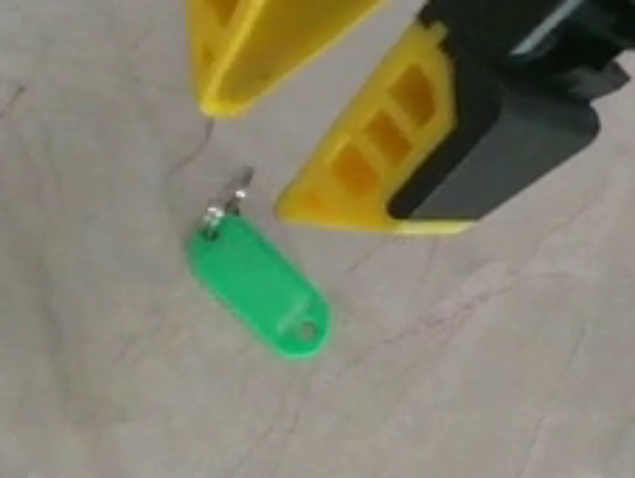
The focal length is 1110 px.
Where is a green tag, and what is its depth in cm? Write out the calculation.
Position in the image: (243, 271)
Edge pixels: (197, 228), (324, 344)
Apparent size = sqrt((324 - 197)**2 + (344 - 228)**2) = 172 px
Real size ~ 4.8 cm
Depth = focal length * real size / apparent size = 1110 * 4.8 / 172 = 31.0 cm
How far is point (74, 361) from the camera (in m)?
0.273
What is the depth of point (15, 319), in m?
0.267
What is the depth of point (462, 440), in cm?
34.1
